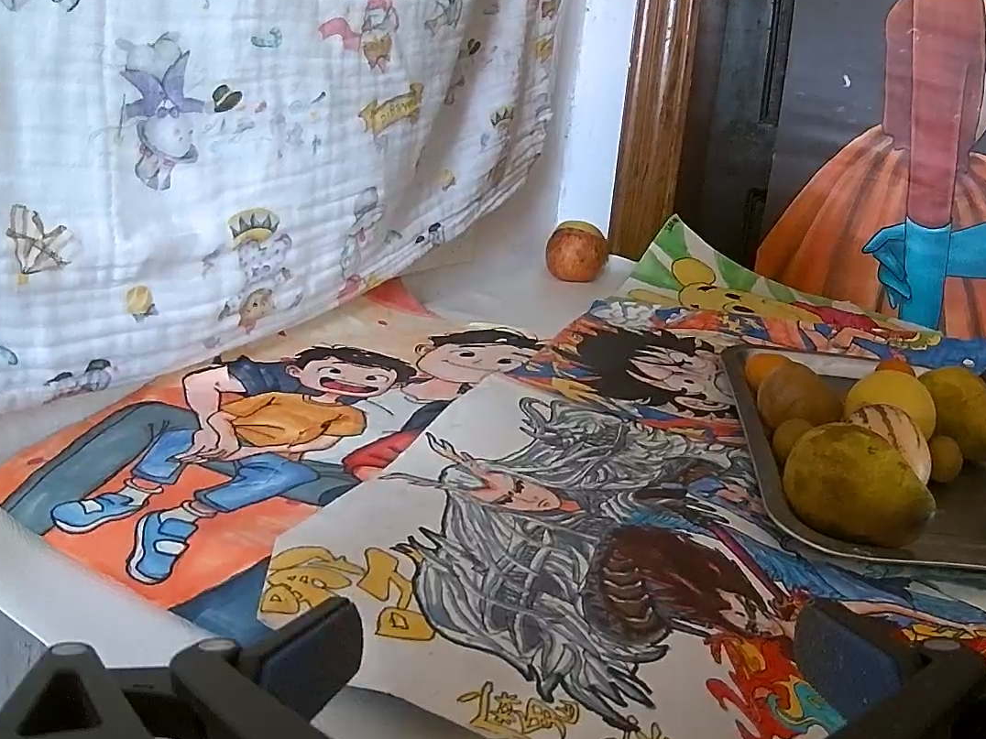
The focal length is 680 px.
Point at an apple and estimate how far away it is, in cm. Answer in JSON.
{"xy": [575, 248], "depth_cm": 70.6}
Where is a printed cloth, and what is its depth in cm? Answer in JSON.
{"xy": [172, 74], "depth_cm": 23.6}
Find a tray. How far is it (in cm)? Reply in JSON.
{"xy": [967, 533], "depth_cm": 30.5}
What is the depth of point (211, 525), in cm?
22.8
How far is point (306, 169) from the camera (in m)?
0.343
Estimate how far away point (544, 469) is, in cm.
31.5
